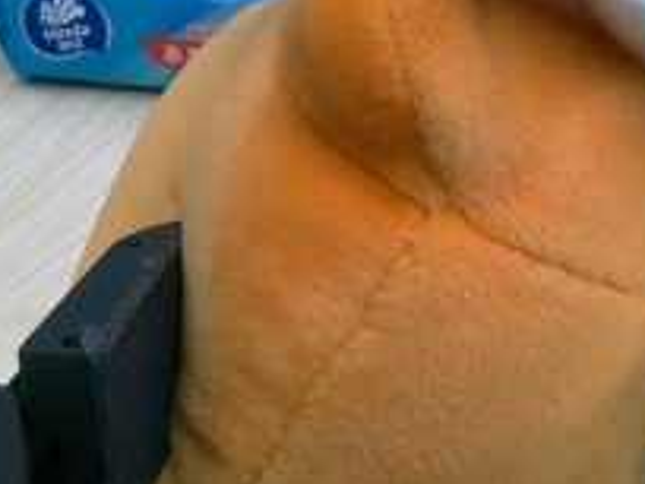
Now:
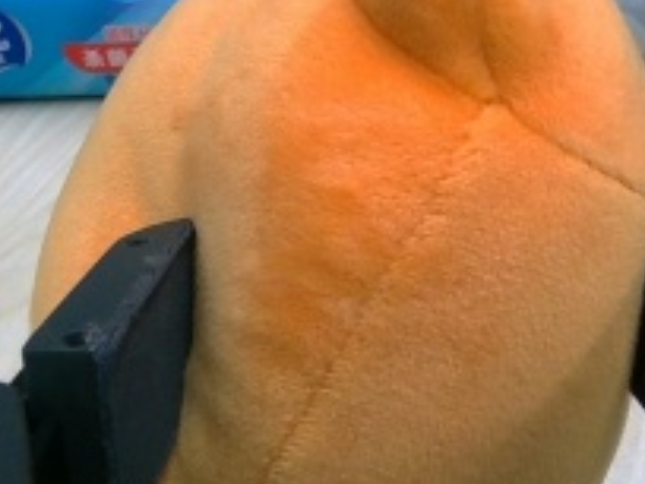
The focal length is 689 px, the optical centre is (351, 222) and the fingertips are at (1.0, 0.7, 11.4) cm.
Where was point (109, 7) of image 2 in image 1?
[197, 6]
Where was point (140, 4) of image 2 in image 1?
[229, 7]
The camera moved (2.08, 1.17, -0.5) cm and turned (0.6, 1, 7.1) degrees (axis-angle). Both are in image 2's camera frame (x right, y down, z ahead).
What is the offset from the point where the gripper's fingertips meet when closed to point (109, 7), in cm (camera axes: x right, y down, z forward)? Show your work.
In image 1: (197, 6)
Lens distortion: small
Corrected for the turn = (197, 6) rotated by (-0.6, -1, -7.1) degrees = (160, 34)
Shift in x = 160 - 109 = 51 px
Pixels from centre = 160 - 351 = -191 px
Depth = (focal length * move right - pixels from centre * move ahead) / shift = (689 * 2.08 - (-191) * (-0.5)) / 51 = (1433.12 - 95.5) / 51 = 1337.62 / 51 = 26.2 cm
Right of the camera = (x - centre x) * depth / focal length = (109 - 351) * 26.2 / 689 = -9.2 cm
Down from the camera = (y - centre y) * depth / focal length = (7 - 222) * 26.2 / 689 = -8.2 cm
From the fingertips = (right, down, depth) - fingertips = (-9.2, -8.2, 26.2) - (1.0, 0.7, 11.4) = (-10.2, -8.9, 14.8) cm
Would closing now pinch that exact spot? no
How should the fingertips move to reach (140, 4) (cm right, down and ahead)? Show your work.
In image 1: (229, 7)
Lens distortion: small
Corrected for the turn = (229, 7) rotated by (-0.6, -1, -7.1) degrees = (192, 32)
Shift in x = 192 - 140 = 52 px
Pixels from centre = 192 - 351 = -159 px
Depth = (focal length * move right - pixels from centre * move ahead) / shift = (689 * 2.08 - (-159) * (-0.5)) / 52 = (1433.12 - 79.5) / 52 = 1353.62 / 52 = 26.0 cm
Right of the camera = (x - centre x) * depth / focal length = (140 - 351) * 26.0 / 689 = -8.0 cm
Down from the camera = (y - centre y) * depth / focal length = (4 - 222) * 26.0 / 689 = -8.2 cm
From the fingertips = (right, down, depth) - fingertips = (-8.0, -8.2, 26.0) - (1.0, 0.7, 11.4) = (-9.0, -8.9, 14.6) cm
Would closing now pinch that exact spot? no
